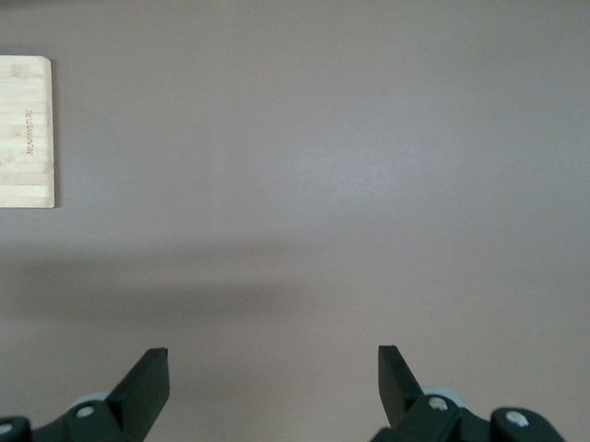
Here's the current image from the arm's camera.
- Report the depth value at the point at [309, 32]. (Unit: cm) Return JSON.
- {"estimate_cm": 57.2}
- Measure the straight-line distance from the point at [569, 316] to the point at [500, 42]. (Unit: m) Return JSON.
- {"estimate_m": 0.467}
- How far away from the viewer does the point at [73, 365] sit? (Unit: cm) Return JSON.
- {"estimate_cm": 61.0}
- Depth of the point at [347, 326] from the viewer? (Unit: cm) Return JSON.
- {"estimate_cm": 60.0}
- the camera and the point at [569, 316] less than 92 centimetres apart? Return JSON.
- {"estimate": true}
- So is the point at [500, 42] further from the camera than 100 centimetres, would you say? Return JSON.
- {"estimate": false}
